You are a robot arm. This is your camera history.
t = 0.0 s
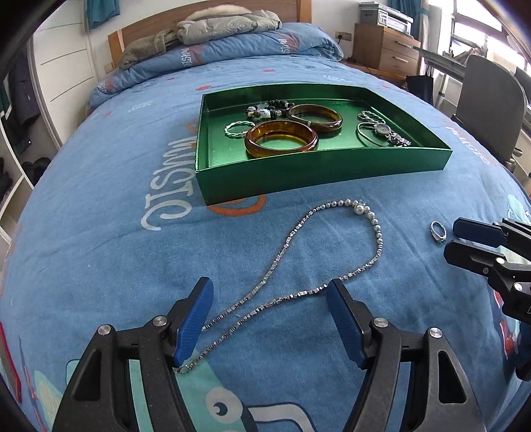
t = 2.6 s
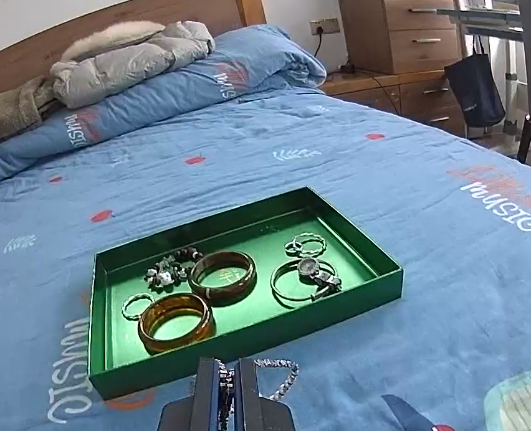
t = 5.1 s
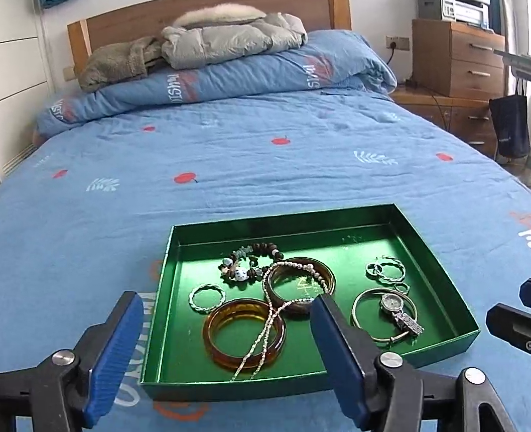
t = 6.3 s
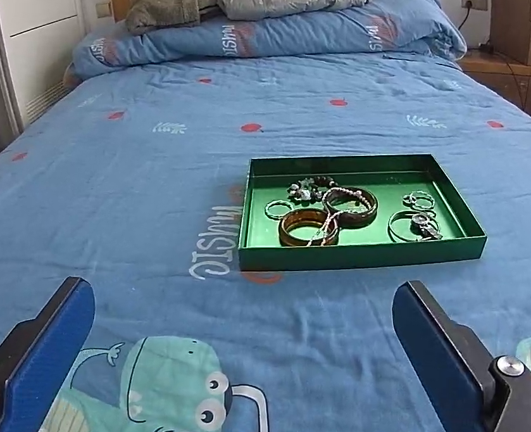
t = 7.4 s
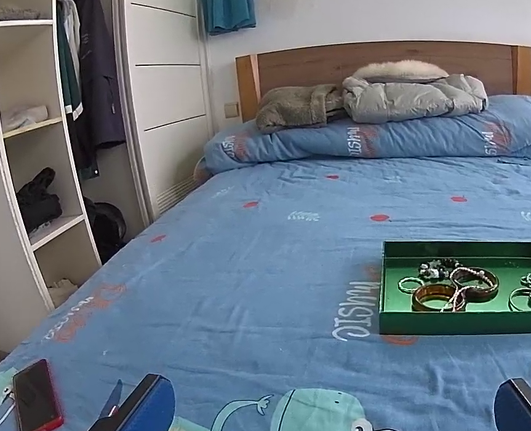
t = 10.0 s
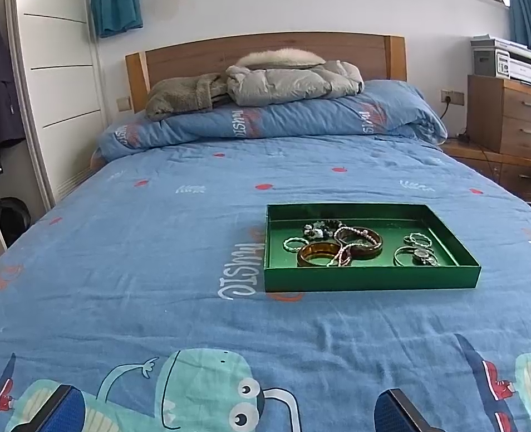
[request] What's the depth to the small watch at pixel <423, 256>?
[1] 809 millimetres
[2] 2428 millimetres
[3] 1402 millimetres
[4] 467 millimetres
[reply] 4
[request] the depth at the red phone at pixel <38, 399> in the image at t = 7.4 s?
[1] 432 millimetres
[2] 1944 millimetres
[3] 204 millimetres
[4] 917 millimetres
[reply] 1
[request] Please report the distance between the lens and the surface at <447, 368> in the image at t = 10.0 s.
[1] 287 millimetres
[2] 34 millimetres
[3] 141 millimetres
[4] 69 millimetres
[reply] 1
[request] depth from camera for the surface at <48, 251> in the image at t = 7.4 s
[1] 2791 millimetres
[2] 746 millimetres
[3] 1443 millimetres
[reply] 3
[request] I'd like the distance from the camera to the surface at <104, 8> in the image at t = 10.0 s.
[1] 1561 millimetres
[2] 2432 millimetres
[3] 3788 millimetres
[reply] 1
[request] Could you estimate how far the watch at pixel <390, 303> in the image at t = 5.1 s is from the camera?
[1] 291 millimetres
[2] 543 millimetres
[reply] 1
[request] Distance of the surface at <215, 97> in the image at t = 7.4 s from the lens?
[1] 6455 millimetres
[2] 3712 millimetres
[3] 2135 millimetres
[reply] 3
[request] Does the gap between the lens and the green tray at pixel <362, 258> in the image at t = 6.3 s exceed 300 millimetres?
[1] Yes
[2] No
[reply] 1
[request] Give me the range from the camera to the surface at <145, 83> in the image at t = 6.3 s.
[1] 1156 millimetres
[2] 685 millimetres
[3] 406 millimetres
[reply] 1
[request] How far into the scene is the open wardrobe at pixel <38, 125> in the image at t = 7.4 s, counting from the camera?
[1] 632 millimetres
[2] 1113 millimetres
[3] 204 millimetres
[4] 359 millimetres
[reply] 2
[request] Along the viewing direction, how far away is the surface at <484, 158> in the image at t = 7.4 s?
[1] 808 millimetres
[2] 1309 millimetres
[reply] 2
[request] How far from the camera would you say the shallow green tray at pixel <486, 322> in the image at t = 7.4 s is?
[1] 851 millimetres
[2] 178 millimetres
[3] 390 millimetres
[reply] 3
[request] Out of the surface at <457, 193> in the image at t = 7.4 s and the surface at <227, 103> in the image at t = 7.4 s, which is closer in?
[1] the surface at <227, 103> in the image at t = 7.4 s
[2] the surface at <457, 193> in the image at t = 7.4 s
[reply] 2
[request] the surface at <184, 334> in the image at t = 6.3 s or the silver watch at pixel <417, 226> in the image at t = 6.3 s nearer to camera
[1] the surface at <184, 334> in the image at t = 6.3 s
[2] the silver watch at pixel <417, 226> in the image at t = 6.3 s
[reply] 1
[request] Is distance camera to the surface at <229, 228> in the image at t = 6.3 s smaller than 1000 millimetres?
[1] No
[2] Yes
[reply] 2
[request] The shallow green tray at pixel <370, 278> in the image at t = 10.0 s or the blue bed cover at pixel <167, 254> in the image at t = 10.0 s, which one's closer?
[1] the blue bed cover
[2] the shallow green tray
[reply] 2
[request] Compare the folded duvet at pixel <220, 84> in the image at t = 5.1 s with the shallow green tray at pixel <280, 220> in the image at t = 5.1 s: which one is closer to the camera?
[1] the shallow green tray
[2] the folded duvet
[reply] 1
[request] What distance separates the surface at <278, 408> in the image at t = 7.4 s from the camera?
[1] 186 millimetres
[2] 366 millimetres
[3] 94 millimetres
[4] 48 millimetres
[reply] 2
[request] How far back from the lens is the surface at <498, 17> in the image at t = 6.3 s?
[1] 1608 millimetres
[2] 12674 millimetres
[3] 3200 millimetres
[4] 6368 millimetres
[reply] 1
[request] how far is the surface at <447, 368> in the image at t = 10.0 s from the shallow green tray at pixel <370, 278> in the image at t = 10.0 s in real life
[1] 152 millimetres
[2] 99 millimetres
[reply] 1
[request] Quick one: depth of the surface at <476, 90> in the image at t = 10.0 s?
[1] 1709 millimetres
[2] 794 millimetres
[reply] 1
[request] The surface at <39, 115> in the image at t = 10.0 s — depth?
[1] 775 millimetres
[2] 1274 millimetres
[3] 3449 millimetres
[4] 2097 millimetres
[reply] 2
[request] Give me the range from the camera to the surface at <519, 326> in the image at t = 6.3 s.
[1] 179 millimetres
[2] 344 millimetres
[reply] 2
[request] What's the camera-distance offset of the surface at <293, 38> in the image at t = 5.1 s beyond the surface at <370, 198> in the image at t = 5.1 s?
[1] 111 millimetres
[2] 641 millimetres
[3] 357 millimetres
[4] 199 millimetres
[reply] 2
